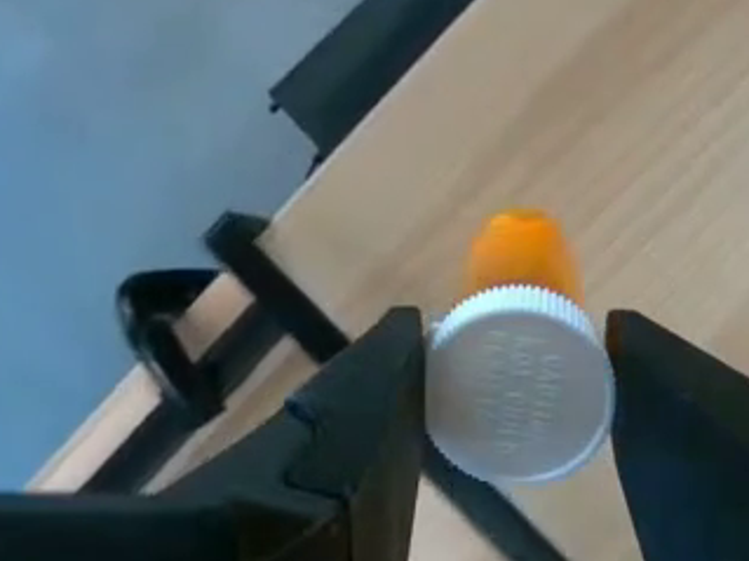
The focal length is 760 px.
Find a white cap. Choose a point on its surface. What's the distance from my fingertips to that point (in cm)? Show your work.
Where the fingertips would meet: pixel (528, 348), depth ~ 11.0 cm
White cap: pixel (517, 362), depth ~ 9.3 cm
Forward = object depth - fingertip depth = 9.3 - 11.0 = -1.7 cm
Right of the fingertips ~ -0.3 cm
Down from the fingertips ~ -0.1 cm
Straight-line distance = sqrt(forward**2 + right**2 + down**2) = sqrt((-1.7)**2 + (-0.3)**2 + (-0.1)**2) = 1.7 cm
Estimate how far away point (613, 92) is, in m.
0.21
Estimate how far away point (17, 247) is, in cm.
133.7
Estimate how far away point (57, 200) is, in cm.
133.2
